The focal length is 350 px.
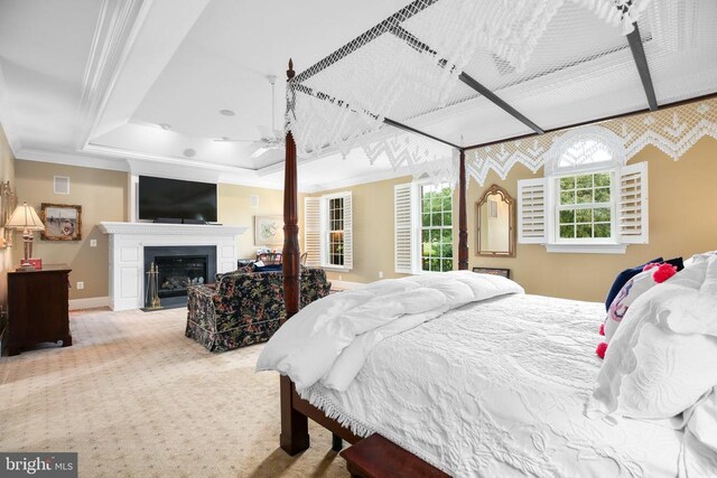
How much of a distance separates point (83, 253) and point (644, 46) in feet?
24.6

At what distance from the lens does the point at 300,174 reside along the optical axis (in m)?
7.16

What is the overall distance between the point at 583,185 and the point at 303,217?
601 centimetres

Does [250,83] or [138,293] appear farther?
[138,293]

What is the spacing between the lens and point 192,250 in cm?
655

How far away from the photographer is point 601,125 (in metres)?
2.59

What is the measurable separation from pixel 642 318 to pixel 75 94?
4.89 metres

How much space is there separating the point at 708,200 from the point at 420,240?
12.8 ft

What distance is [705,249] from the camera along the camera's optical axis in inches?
140

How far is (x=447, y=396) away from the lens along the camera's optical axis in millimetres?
1153

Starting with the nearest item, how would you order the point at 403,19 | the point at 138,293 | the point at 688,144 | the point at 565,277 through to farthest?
the point at 403,19 → the point at 688,144 → the point at 565,277 → the point at 138,293

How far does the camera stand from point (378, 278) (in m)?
7.40

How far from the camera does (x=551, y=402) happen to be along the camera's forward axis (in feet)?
3.20

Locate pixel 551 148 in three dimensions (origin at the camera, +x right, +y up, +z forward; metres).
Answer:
(1.54, 0.72, 2.81)

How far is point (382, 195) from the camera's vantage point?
23.7 ft

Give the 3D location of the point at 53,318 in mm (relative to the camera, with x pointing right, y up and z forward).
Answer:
(-3253, -848, 3752)

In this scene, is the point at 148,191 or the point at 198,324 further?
the point at 148,191

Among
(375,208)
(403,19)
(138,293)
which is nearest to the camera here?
(403,19)

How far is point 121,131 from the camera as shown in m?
5.50

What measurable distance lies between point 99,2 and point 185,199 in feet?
15.3

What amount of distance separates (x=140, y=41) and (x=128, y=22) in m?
0.18

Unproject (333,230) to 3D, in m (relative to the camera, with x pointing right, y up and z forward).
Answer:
(-0.60, 0.21, 8.41)

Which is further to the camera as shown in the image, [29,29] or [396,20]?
[29,29]
